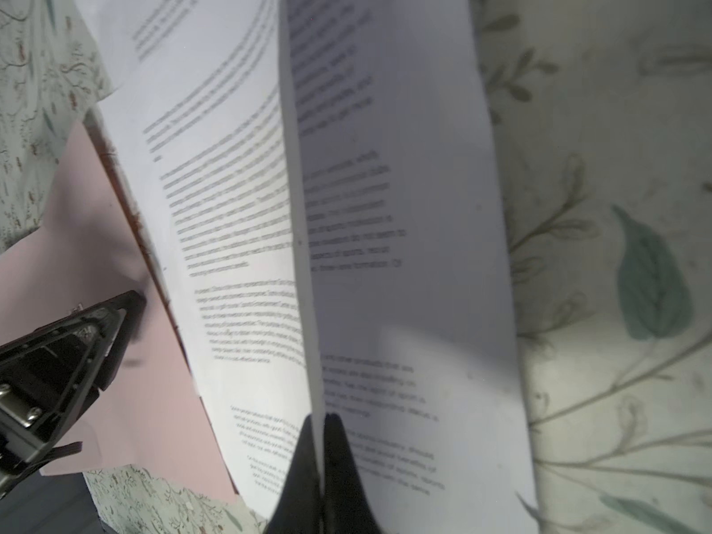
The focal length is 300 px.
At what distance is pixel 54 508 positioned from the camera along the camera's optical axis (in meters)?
0.568

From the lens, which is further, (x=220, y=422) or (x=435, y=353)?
(x=220, y=422)

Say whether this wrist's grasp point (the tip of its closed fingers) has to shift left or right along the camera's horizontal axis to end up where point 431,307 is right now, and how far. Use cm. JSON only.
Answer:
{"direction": "right", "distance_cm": 3.9}

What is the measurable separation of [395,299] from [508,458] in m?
0.068

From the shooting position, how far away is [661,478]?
98mm

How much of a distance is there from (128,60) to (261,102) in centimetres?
11.7

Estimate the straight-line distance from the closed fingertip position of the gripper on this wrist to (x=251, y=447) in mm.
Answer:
141

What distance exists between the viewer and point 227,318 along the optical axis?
18.0 cm

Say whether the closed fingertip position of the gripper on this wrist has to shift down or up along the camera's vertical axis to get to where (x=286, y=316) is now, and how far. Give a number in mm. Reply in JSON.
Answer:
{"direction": "up", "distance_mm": 24}

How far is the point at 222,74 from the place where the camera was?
0.132m

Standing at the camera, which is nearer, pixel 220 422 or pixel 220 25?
pixel 220 25

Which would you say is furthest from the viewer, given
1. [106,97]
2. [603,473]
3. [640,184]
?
[106,97]

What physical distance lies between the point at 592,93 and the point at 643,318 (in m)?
0.057

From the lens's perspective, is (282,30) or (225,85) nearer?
(282,30)

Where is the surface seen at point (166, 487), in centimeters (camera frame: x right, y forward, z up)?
(-21.9, 32.7, -23.7)

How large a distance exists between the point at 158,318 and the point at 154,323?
11 mm

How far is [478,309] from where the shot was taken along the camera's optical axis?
10.9 centimetres

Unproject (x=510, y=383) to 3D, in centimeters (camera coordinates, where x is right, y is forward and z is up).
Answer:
(5.3, 11.1, -3.8)

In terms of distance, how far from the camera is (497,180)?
0.097 meters

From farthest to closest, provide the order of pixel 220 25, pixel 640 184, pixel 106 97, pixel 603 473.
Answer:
pixel 106 97
pixel 220 25
pixel 603 473
pixel 640 184

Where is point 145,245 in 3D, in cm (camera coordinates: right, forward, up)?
(-16.1, 21.2, 1.5)

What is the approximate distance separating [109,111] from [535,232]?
264mm

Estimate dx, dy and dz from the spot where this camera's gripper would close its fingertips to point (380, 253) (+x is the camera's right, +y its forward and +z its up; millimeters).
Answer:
(20, 25, 54)

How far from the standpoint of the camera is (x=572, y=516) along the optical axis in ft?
0.371

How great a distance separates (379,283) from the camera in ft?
0.408

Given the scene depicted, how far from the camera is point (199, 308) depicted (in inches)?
7.63

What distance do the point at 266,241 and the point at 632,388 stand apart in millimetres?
141
